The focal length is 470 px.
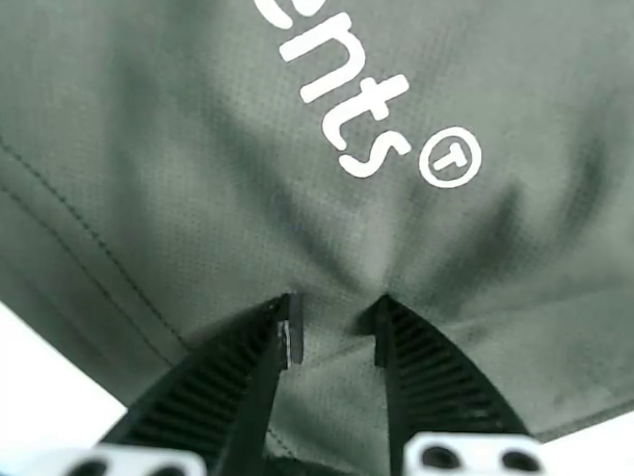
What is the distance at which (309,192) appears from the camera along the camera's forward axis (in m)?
0.104

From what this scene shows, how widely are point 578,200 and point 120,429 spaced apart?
111 mm

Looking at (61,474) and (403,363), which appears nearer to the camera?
(61,474)

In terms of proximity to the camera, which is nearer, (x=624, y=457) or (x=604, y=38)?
(x=604, y=38)

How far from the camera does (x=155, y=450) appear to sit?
0.239 feet

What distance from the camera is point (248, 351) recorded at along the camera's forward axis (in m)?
0.101

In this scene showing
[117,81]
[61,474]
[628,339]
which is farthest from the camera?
[628,339]

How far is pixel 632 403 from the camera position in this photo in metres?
0.136

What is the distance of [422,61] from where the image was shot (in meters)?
0.095

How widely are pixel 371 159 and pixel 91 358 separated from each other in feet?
0.293

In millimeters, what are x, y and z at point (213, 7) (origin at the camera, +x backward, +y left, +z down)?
(-87, 19, -42)

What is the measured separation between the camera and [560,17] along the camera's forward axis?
0.099 meters

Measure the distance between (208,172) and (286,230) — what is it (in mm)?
22

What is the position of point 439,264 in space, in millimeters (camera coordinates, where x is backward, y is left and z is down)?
(-119, -31, 7)

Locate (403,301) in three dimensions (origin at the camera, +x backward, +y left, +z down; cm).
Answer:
(-12.3, -2.3, 1.7)

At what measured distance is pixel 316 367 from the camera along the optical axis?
13.8cm

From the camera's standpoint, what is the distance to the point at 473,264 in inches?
4.68

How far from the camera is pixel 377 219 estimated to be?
109 millimetres

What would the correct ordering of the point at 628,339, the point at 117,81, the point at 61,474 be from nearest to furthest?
the point at 61,474, the point at 117,81, the point at 628,339

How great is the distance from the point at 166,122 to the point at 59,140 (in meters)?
0.022

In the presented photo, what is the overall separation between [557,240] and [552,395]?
0.166ft

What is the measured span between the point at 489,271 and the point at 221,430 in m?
0.080
